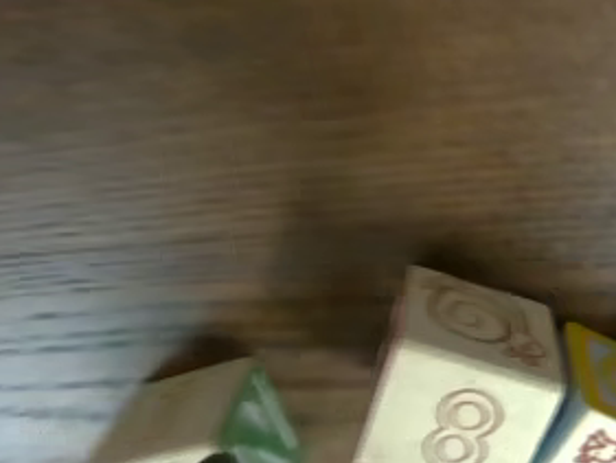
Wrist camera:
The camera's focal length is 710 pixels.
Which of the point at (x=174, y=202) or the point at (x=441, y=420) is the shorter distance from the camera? The point at (x=441, y=420)
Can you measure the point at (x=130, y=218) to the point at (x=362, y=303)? 0.052 m
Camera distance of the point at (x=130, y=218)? 0.157 m
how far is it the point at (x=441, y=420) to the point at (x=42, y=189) 0.095 m
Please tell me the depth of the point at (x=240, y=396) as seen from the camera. 0.151 m
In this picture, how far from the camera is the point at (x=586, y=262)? 0.138 m
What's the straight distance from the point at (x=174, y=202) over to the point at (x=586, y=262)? 0.086 m
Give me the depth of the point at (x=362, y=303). 0.153 m
